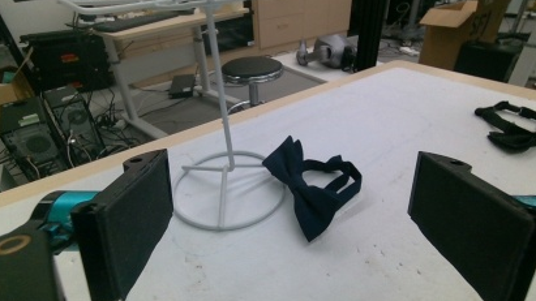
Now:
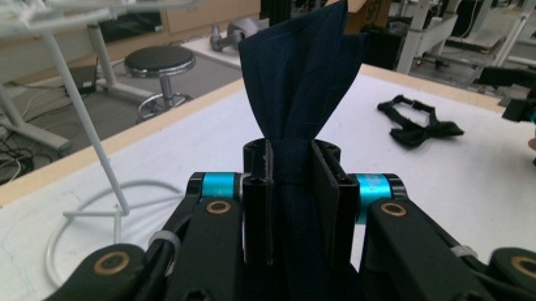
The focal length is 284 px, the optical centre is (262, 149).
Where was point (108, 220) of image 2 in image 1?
[217, 175]
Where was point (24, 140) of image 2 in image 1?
[135, 131]
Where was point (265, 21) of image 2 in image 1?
[353, 38]
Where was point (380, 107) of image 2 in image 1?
[478, 112]
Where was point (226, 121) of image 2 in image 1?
[315, 114]
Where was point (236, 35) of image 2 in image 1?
[323, 51]
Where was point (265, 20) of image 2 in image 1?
[353, 37]
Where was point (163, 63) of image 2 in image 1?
[254, 71]
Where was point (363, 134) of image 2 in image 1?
[455, 135]
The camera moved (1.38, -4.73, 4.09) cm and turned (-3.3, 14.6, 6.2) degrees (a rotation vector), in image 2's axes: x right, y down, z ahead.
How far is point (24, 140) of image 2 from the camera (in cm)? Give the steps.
In image 1: (135, 131)
Lens distortion: small
With the camera's turn undone = (135, 131) rotated by (3.3, -14.6, -6.2) degrees = (31, 131)
Disparity in y = 131 − 140 = -9 px, too small to triangulate
Estimated depth ≈ 146.9 cm
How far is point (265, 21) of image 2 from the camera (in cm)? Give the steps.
In image 1: (353, 38)
Lens distortion: small
With the camera's turn undone = (353, 38) rotated by (3.3, -14.6, -6.2) degrees = (266, 19)
Disparity in y = 19 − 21 = -2 px, too small to triangulate
Estimated depth ≈ 347.9 cm
